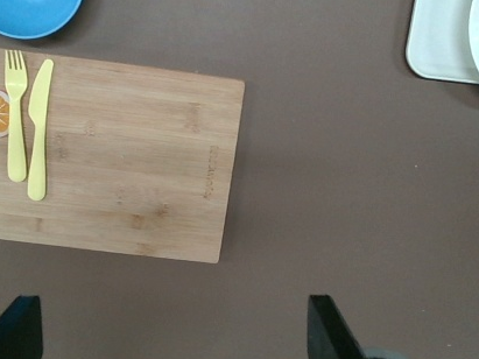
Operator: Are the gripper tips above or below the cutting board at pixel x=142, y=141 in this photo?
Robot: below
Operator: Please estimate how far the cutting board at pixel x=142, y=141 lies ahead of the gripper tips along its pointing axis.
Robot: ~390 mm
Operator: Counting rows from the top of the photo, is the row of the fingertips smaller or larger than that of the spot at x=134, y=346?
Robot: smaller
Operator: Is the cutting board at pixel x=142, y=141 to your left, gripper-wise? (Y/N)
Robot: Y
